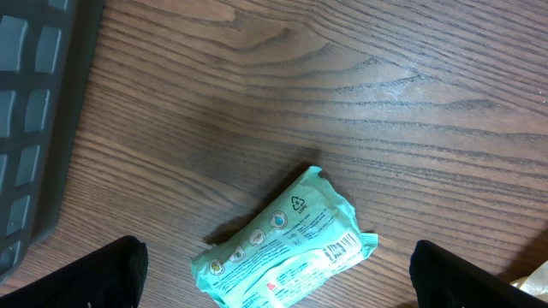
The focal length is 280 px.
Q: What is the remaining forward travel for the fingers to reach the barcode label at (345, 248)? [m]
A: The barcode label at (345, 248): 0.077 meters.
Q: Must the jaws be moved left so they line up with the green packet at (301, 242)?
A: nope
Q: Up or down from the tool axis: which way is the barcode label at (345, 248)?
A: It's down.
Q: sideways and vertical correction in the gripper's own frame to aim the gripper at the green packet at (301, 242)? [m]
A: Move the gripper 0.019 meters right and 0.068 meters down.
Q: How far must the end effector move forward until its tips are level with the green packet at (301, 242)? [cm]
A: Roughly 7.6 centimeters.
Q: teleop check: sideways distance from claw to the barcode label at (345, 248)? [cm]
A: From here, 5.0 centimeters right.
